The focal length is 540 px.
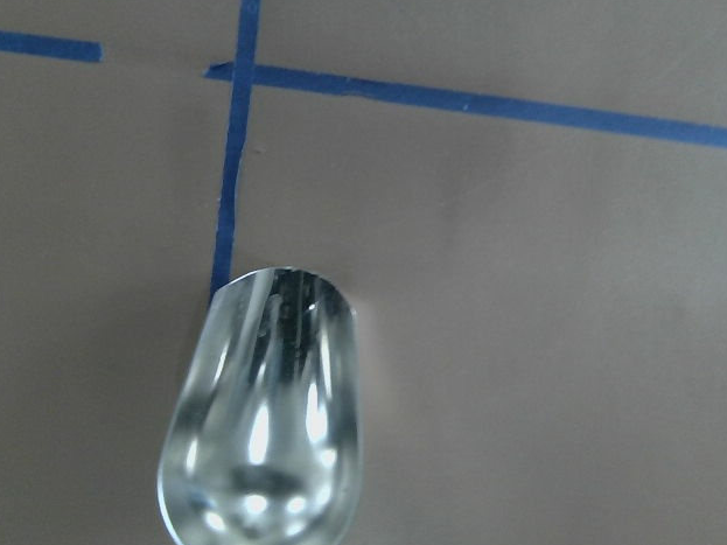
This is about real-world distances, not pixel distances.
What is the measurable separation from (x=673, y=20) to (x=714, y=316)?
15.5 cm

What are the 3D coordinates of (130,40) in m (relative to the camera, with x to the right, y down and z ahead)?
(-0.117, -0.117, 0.269)

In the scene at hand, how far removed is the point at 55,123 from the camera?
0.904 feet

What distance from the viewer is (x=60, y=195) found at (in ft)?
0.922

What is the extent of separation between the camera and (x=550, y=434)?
30.1 cm

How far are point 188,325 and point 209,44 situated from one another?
0.145 m

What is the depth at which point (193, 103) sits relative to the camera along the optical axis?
0.274 metres

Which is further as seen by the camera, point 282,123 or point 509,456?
point 509,456

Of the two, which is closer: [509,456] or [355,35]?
[355,35]

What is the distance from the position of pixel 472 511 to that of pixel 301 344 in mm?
141

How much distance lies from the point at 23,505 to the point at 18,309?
0.377 feet

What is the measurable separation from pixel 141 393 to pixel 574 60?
11.34 inches

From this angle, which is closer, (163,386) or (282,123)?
(282,123)

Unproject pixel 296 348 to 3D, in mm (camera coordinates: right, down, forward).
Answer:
(-34, 38, 272)

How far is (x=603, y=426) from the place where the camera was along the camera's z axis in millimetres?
300

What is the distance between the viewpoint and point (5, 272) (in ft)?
0.941

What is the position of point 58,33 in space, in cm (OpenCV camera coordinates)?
(-15.3, -12.0, 26.9)

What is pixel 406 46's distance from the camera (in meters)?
0.270

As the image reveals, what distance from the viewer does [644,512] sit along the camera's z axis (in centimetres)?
30.8

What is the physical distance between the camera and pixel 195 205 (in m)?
0.282

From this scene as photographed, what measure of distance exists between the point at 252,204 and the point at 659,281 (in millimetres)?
220
